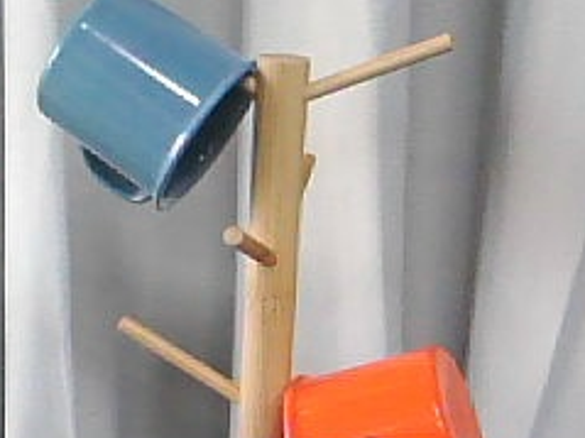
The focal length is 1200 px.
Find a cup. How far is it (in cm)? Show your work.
Pixel: (143, 86)
Edge pixels: (60, 44), (219, 150)
Span in pixels = sqrt((219 - 60)^2 + (150 - 44)^2) = 191 px
Real span: about 7.8 cm
Depth = focal length * real span / span in pixels = 1200 * 7.8 / 191 = 49.0 cm
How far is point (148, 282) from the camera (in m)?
0.701
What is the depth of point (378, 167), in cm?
61.5
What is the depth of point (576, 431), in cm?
64.7
